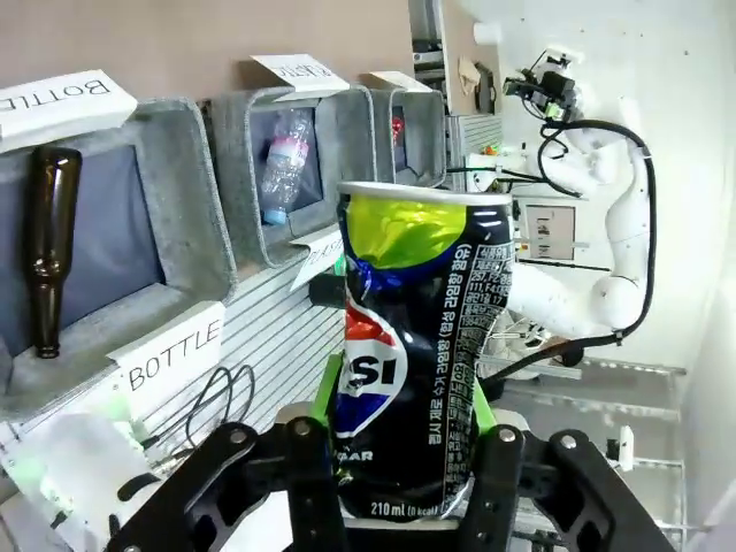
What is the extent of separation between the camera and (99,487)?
1.272 feet

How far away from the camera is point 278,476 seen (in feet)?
0.336

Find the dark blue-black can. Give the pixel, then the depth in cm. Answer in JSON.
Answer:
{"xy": [414, 368], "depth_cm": 11.0}

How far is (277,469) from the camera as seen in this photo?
0.101 metres

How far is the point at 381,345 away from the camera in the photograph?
0.109 meters

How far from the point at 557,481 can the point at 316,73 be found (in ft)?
1.942

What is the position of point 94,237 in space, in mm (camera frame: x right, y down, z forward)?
(-288, -47, 373)

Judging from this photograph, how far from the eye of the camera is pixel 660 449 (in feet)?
8.662

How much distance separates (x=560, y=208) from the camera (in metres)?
2.674

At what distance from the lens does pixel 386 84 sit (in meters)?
0.757

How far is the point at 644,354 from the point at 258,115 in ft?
12.875

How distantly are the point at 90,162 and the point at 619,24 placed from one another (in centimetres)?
338.6

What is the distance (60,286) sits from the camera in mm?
313

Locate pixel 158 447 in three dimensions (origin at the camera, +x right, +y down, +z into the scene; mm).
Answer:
(-348, 275, 595)

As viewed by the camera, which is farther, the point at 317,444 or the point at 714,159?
the point at 714,159

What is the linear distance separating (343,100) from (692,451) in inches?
145.08

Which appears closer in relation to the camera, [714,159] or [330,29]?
[330,29]

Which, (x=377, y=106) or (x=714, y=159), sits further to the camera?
(x=714, y=159)
